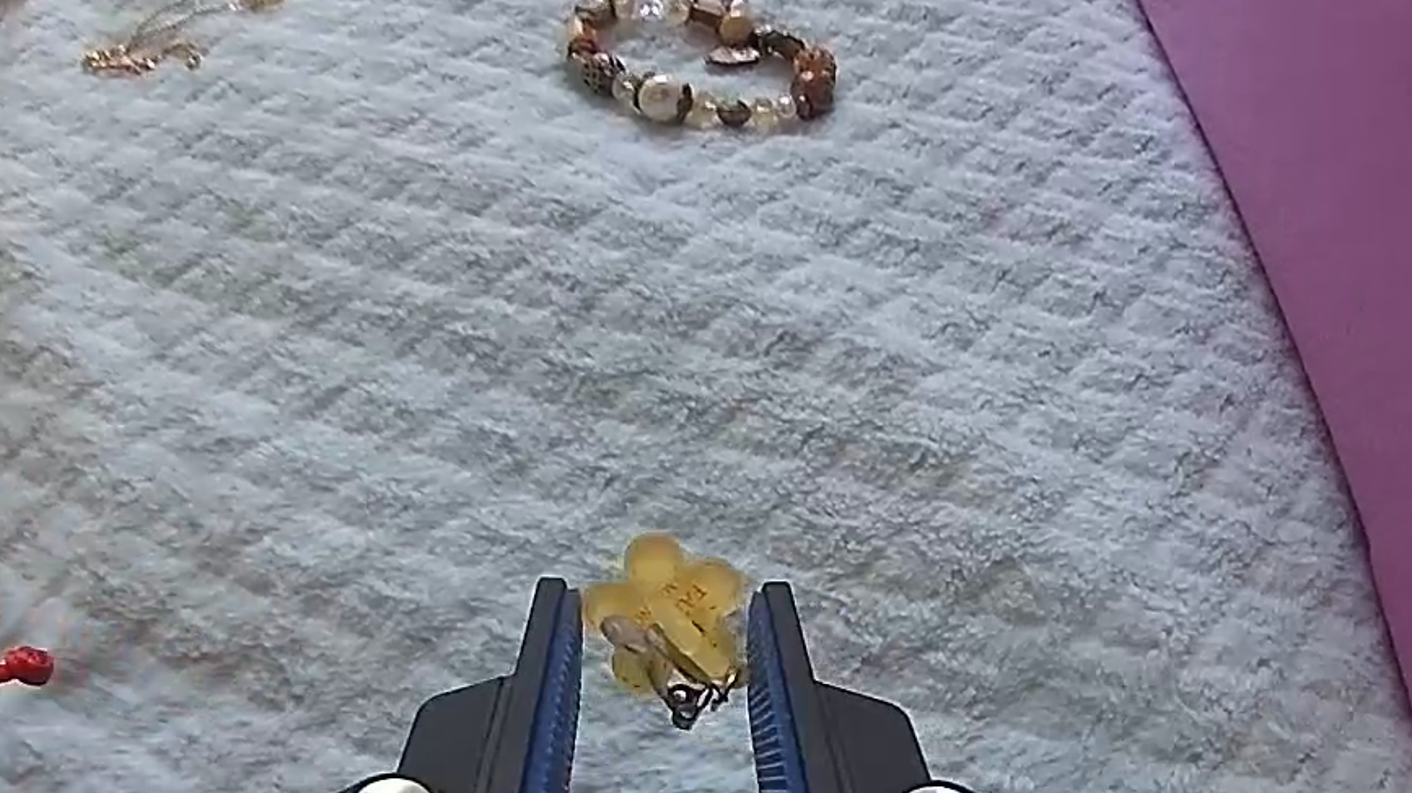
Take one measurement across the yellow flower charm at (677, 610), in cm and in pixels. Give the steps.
True span ~ 2.0 cm
Endpoints: (626, 690), (711, 558)
Span in the image = sqrt((711 - 626)**2 + (690 - 558)**2) = 157 px
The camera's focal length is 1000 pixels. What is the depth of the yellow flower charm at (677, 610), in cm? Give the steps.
Distance = focal length * true span / span in the image = 1000 * 2.0 / 157 = 12.7 cm
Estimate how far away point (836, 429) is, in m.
0.186
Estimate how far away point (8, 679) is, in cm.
14.4
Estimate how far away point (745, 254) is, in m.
0.210
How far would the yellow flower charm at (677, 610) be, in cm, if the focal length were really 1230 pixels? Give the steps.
Distance = focal length * true span / span in the image = 1230 * 2.0 / 157 = 15.7 cm
